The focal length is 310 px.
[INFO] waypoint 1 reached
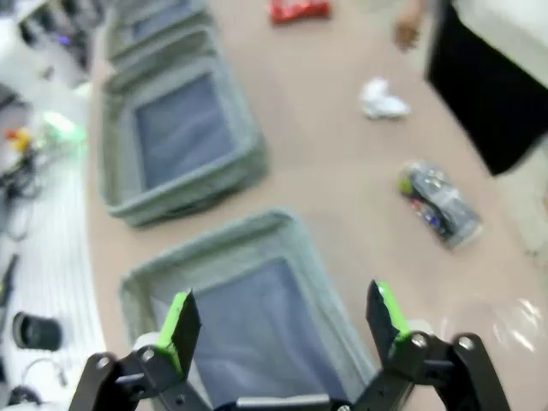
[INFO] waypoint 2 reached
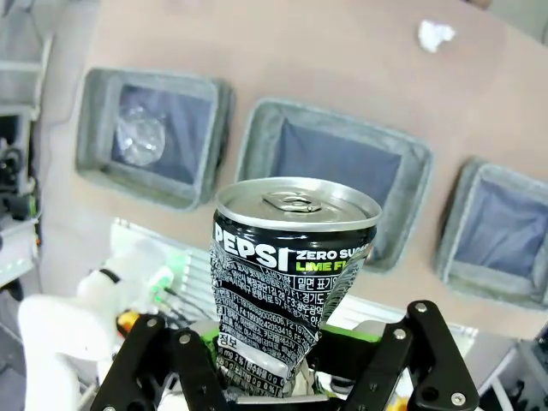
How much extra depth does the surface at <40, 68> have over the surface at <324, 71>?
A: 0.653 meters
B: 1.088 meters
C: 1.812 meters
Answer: B
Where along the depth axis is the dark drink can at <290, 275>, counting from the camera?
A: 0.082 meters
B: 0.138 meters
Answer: A
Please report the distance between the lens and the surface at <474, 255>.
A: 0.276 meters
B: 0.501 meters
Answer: B
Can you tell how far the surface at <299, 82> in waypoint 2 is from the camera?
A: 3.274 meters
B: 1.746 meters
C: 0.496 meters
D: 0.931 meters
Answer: C
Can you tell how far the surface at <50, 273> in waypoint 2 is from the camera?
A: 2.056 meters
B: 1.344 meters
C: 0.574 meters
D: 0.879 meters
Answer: A
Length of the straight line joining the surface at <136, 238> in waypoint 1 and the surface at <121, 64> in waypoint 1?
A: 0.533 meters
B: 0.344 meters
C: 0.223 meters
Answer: B
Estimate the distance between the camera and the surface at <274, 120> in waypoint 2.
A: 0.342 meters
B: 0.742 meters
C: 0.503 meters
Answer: C
